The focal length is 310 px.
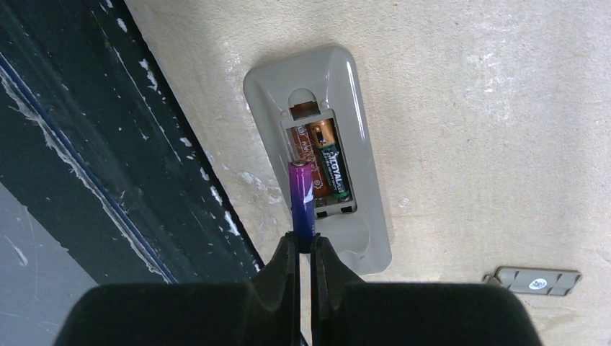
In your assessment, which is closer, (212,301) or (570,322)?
(212,301)

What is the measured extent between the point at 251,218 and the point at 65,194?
0.104 metres

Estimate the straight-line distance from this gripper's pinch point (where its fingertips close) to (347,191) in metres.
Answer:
0.028

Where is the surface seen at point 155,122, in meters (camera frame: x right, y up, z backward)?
(-0.078, 0.027, -0.156)

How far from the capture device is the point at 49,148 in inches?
6.28

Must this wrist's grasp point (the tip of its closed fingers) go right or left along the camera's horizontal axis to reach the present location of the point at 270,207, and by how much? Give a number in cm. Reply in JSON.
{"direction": "left", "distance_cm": 2.2}

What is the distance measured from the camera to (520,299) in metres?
0.224

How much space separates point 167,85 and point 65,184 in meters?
0.085

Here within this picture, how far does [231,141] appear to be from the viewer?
0.164 metres

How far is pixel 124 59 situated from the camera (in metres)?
0.141

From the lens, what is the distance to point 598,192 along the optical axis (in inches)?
6.87

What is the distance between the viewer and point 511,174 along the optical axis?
17.0cm

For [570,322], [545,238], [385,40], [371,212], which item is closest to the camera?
[385,40]

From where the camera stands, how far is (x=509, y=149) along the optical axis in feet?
0.531

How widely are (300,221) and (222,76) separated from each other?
0.077 m

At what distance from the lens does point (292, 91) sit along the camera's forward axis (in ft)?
0.422

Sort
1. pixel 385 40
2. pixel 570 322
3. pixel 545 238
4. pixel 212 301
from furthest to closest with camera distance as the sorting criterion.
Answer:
pixel 570 322 → pixel 545 238 → pixel 385 40 → pixel 212 301

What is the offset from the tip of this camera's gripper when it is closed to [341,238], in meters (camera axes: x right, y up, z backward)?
(0.018, -0.006, -0.019)

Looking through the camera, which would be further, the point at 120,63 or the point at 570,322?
the point at 570,322

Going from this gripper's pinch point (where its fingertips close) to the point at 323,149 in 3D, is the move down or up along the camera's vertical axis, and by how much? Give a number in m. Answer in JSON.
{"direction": "up", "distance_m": 0.039}

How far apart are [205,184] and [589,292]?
0.270 meters

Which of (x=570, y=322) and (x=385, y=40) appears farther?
(x=570, y=322)

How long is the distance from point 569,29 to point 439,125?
6.4 centimetres

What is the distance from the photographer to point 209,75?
5.74 inches

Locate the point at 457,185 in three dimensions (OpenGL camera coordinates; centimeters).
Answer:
(8.2, -0.5, -17.4)

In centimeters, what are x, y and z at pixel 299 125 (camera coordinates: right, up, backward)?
(-0.5, 2.3, -13.6)

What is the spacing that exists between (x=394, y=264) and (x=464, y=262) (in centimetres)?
4.6
